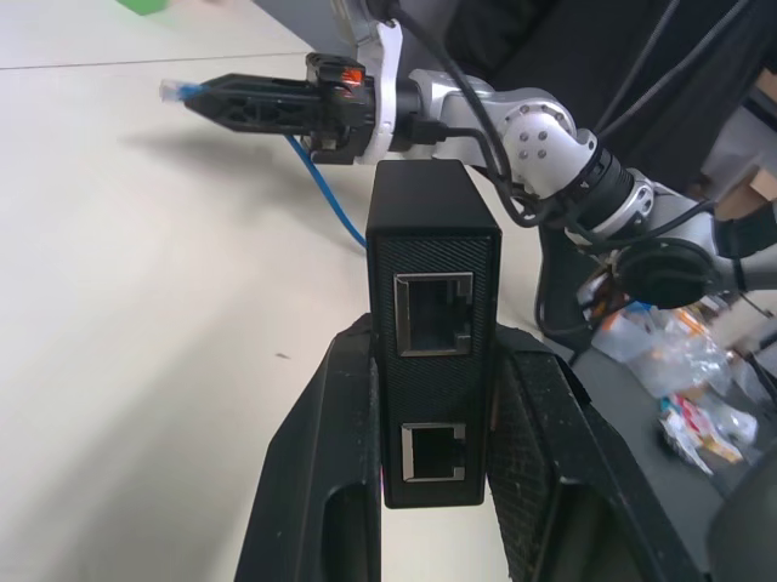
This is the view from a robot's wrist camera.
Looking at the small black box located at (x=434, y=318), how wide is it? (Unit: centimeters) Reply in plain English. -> The breadth of the small black box located at (x=434, y=318) is about 2.0 centimeters.
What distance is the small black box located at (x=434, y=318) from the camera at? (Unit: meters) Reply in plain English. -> The distance between the lens and the small black box located at (x=434, y=318) is 0.079 meters.
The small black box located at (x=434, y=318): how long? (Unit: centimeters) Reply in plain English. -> From one end to the other, the small black box located at (x=434, y=318) is roughly 7.4 centimeters.
